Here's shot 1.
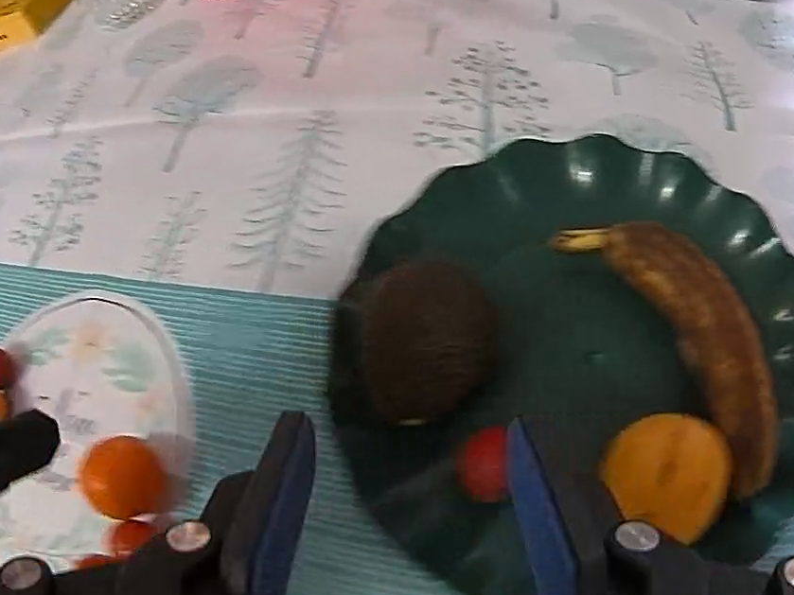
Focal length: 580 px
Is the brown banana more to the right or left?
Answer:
right
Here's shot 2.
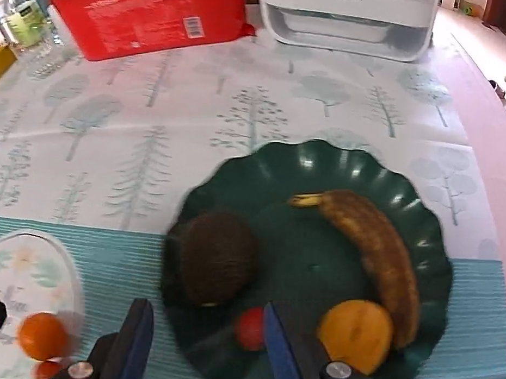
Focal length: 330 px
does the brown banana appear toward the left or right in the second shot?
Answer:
right
